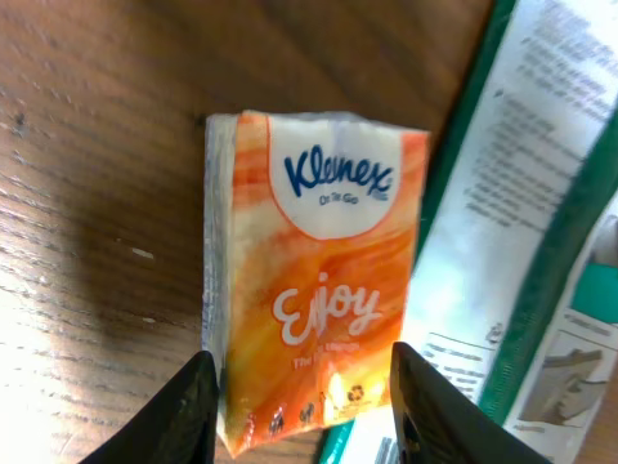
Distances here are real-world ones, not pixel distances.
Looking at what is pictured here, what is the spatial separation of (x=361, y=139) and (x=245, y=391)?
0.196ft

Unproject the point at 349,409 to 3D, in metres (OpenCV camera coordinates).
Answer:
(0.010, 0.045, 0.105)

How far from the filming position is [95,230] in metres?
0.096

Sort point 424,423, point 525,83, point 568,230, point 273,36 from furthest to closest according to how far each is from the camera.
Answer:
point 568,230 → point 525,83 → point 273,36 → point 424,423

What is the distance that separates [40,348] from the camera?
0.313 ft

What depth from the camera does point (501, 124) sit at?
0.137 metres

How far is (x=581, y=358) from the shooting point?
173 millimetres

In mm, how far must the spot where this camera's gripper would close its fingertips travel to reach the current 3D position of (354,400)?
20

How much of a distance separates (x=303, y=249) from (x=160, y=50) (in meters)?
0.056

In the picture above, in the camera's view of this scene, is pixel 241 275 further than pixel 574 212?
No

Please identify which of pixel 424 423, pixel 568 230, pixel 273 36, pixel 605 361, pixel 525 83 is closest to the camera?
pixel 424 423

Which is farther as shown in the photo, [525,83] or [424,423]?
[525,83]

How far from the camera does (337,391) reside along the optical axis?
0.334ft

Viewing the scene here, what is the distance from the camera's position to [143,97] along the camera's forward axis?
3.74 inches

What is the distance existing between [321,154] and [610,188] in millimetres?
131

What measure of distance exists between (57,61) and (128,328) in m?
0.063

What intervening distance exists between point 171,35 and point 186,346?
0.078 metres

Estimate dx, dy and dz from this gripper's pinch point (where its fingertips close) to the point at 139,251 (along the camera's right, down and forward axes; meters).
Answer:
(-0.038, -0.029, 0.006)

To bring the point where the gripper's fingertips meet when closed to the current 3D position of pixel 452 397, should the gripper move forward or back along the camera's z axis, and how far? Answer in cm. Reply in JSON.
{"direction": "back", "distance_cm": 2.6}

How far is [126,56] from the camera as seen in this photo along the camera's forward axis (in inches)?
3.61

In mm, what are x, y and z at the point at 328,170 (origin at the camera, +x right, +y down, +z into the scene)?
(4, -13, 88)

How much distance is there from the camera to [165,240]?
0.340ft

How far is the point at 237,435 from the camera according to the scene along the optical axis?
9.1cm

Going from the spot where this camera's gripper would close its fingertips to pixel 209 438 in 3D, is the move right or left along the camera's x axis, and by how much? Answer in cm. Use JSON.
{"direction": "left", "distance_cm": 1.7}

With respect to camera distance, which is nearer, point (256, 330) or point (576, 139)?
point (256, 330)

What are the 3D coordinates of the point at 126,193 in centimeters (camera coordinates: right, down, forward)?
(-4.3, -0.9, 9.7)

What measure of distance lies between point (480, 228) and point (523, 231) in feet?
0.066
